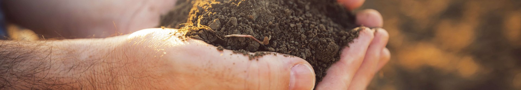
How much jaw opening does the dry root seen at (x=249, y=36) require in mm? 2 millimetres.
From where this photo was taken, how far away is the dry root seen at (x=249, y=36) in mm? 223 millimetres.
